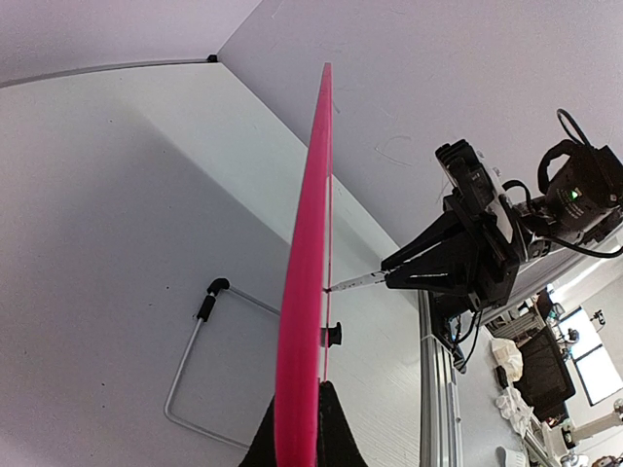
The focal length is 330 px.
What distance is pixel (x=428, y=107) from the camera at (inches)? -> Depth: 26.2 inches.
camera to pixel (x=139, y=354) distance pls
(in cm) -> Pixel (x=139, y=354) sits about 22.6 centimeters away.
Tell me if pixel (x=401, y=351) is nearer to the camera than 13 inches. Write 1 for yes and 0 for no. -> 0
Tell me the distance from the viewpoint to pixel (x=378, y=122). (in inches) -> The depth is 28.0 inches.
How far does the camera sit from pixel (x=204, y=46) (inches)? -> It's roughly 25.8 inches from the lens.
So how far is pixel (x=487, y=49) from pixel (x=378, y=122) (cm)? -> It's about 30.9 centimeters.
